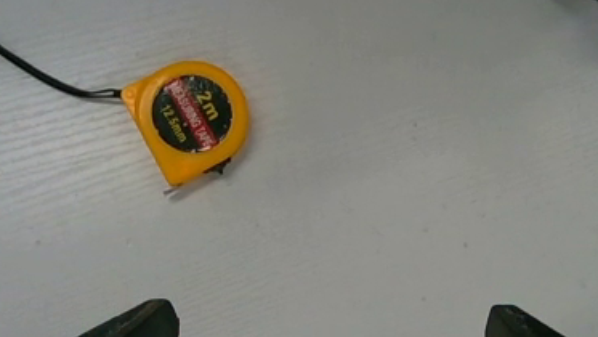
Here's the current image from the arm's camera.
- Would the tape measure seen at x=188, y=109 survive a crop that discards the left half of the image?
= no
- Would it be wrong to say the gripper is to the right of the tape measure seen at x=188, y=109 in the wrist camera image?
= no
